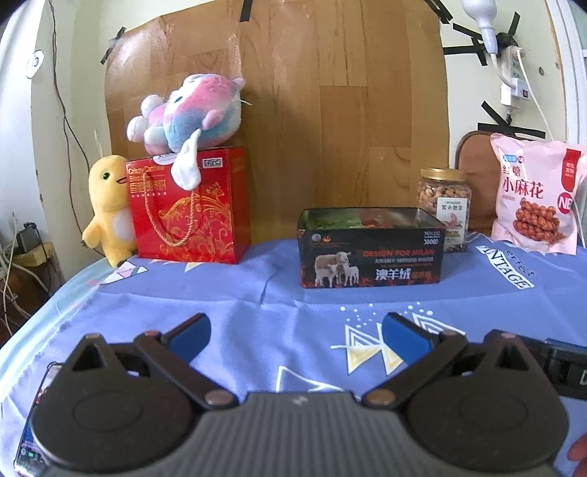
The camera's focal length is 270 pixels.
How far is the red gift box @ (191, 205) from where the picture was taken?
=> 41.7 cm
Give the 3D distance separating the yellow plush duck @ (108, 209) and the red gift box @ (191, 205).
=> 18.1 cm
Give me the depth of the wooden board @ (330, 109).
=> 45.4 cm
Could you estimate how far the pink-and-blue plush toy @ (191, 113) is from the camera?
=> 34.3 cm
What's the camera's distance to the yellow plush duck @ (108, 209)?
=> 41.7 cm
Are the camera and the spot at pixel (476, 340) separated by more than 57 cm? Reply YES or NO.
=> NO
